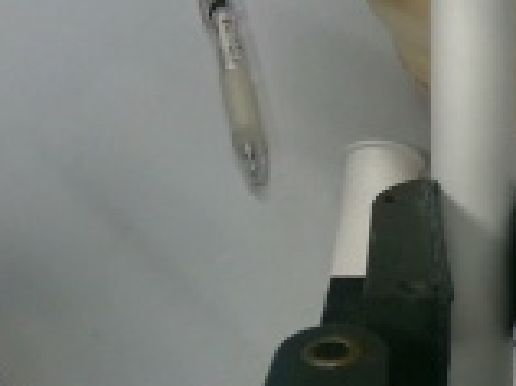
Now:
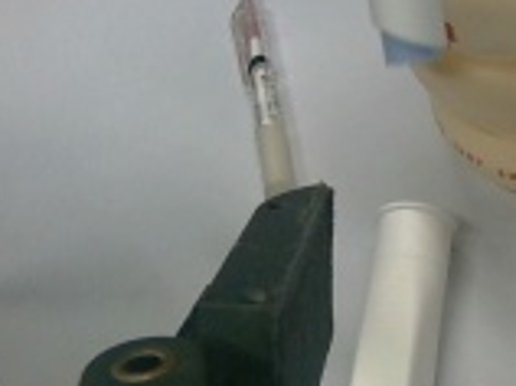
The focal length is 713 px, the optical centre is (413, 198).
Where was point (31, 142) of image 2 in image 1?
out of view
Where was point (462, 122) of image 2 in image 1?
[422, 56]
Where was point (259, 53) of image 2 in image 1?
out of view
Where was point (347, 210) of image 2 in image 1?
[315, 151]
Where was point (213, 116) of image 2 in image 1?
[177, 63]
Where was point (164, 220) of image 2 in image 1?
[134, 172]
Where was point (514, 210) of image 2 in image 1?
hidden
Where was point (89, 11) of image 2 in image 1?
out of view
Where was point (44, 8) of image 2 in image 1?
out of view
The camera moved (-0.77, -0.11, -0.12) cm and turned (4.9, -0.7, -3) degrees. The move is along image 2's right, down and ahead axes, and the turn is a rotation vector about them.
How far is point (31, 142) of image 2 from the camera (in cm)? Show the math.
In image 1: out of view, so can't triangulate
Depth ≈ 34.5 cm
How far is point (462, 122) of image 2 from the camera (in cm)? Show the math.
In image 1: (422, 56)
Lens distortion: small
With the camera's turn undone = (422, 56) rotated by (-4.9, 0.7, 3) degrees = (436, 119)
Shift in x = 436 - 462 = -26 px
Pixels from centre = 436 - 413 = 23 px
Depth = (focal length × move right - pixels from centre × move ahead) / shift = (713 × (-0.77) - 23 × (-0.12)) / (-26) = (-549.01 - (-2.76)) / (-26) = -546.25 / (-26) = 21.0 cm
